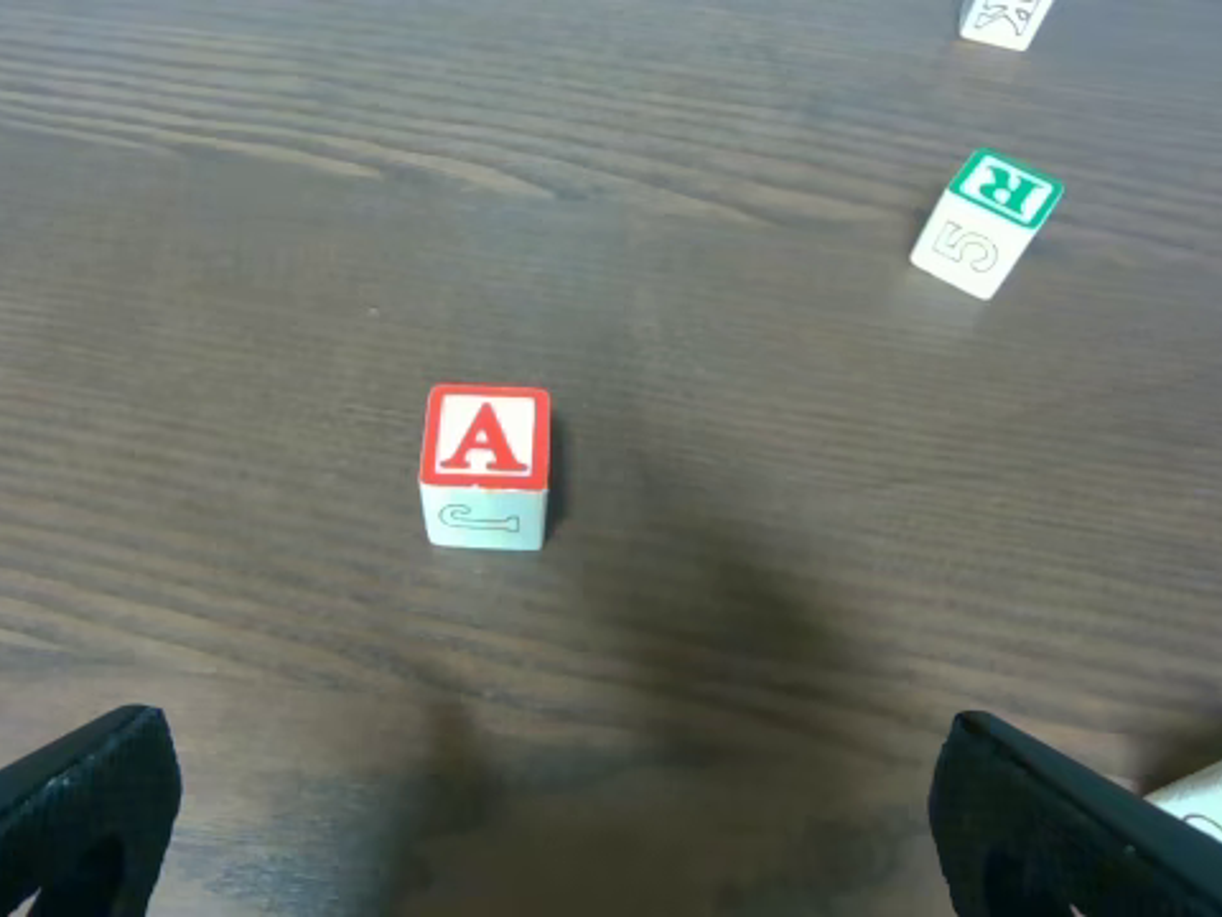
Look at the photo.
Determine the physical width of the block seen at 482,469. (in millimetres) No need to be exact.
30 mm.
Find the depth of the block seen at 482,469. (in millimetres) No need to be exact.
193 mm.
